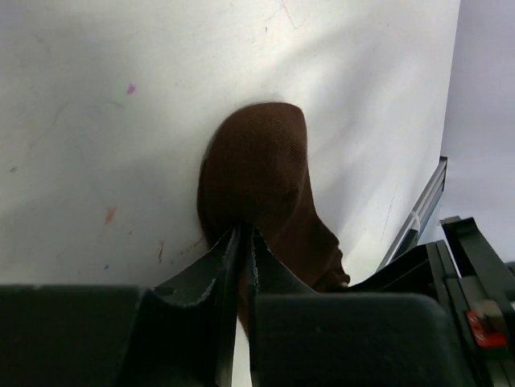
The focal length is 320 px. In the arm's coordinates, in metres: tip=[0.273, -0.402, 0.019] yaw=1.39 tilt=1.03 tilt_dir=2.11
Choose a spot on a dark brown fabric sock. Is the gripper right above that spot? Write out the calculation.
Dark brown fabric sock: at (254, 183)
Where the gripper would land: (232, 229)
Offset right in the image ≈ -0.001 m
Offset up in the image ≈ 0.025 m
Image right, in the arm's axes = (cos(yaw), sin(yaw)) = (cos(1.39), sin(1.39)) = (0.180, 0.984)
Image up, in the arm's axes = (-sin(yaw), cos(yaw)) = (-0.984, 0.180)
Move = offset right × image right + offset up × image up = -0.001 × (0.180, 0.984) + 0.025 × (-0.984, 0.180) = (-0.025, 0.004) m
Goal = tip + move = (0.273, -0.402) + (-0.025, 0.004) = (0.248, -0.398) m
Length of the move = √((-0.025)² + 0.004²) = 0.025 m
Lined up (within 0.02 m)? 0.025 ≥ 0.02, so no
